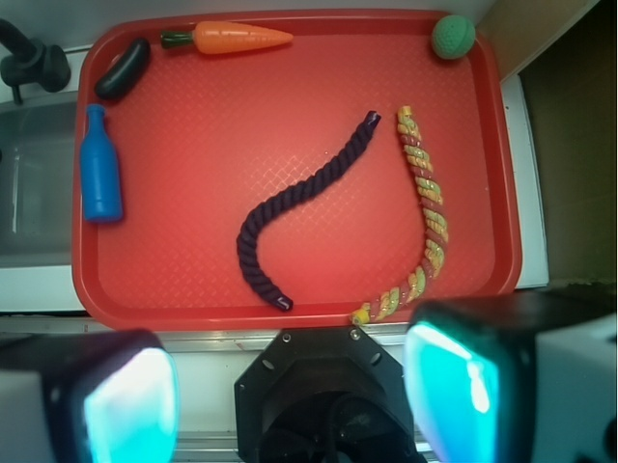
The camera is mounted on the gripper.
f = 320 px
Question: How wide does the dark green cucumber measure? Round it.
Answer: Around 1 in

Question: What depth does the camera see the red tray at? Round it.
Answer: Around 11 in

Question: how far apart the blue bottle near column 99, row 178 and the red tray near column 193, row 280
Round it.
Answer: Around 5 in

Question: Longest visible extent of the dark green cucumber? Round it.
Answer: Around 3 in

